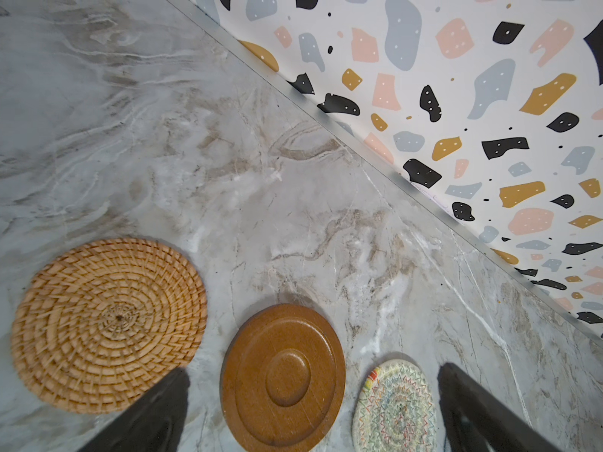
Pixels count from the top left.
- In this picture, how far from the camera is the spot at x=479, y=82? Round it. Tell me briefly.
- Measured from the camera, the spot at x=479, y=82 is 10 inches away.
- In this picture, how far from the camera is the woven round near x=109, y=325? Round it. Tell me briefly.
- Measured from the camera, the woven round near x=109, y=325 is 7 inches away.
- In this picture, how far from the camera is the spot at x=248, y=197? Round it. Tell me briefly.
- Measured from the camera, the spot at x=248, y=197 is 10 inches away.
